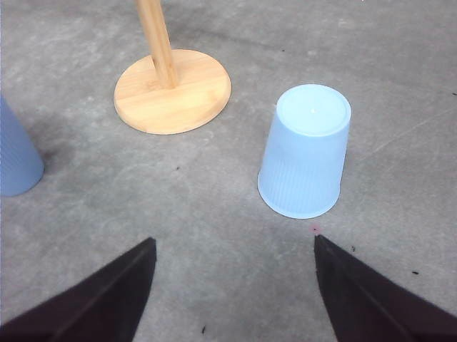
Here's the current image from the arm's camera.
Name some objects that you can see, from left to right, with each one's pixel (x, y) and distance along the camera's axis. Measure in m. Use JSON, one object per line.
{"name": "light blue cup", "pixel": [21, 167], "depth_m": 0.331}
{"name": "wooden stand", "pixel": [167, 90], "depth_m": 0.408}
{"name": "light blue cup", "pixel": [300, 174], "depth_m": 0.268}

